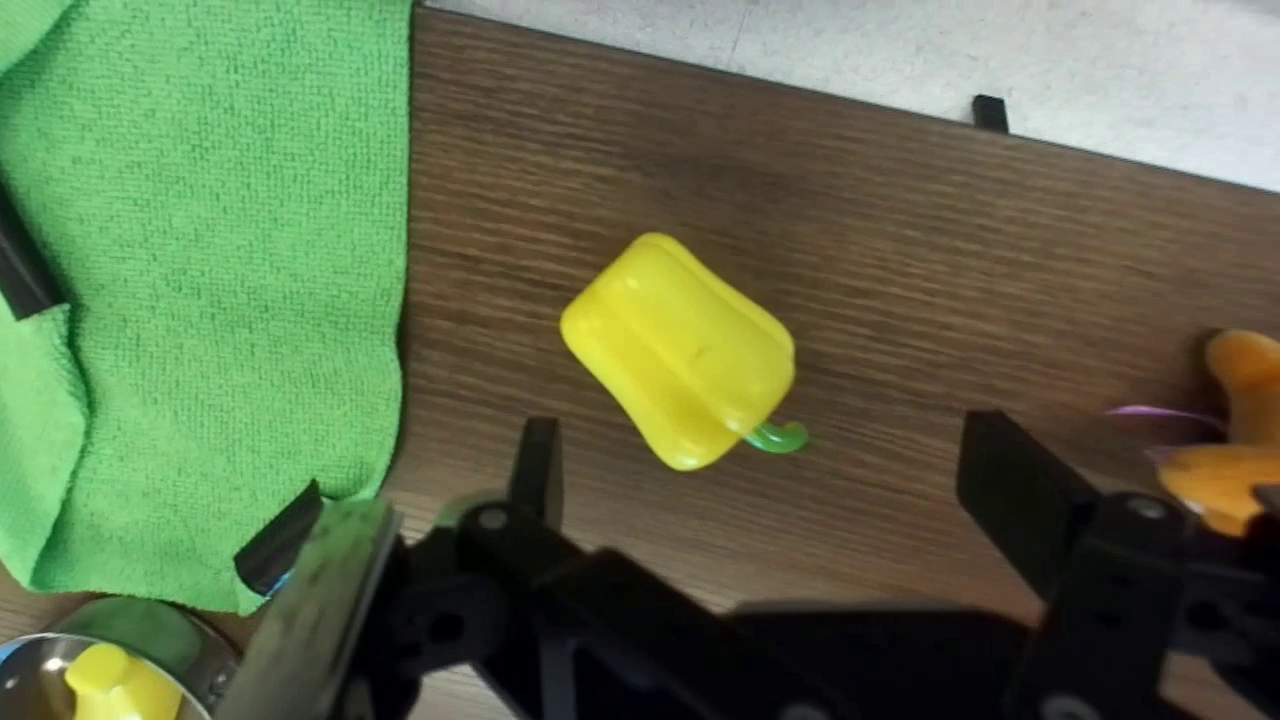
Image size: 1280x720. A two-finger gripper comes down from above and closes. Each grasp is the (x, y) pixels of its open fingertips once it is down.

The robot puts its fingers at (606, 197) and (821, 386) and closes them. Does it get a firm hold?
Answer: Yes

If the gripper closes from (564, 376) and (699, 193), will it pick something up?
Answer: Yes

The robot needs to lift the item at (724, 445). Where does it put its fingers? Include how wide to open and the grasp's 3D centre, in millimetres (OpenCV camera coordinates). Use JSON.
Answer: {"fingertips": [[581, 235], [776, 421]], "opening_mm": 78, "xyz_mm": [12, -9, 208]}

